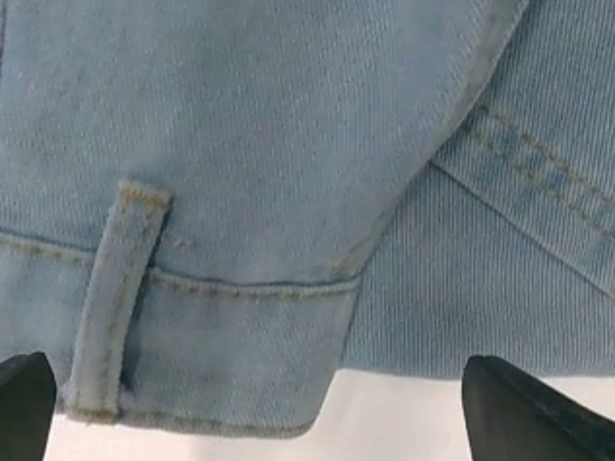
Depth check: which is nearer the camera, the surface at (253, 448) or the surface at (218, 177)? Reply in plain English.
The nearer one is the surface at (218, 177).

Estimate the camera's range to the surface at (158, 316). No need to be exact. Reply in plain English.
It's about 7 in away.

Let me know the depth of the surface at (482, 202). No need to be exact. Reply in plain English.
The depth is 7 in.

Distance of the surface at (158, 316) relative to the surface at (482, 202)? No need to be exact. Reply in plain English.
That's roughly 3 in.

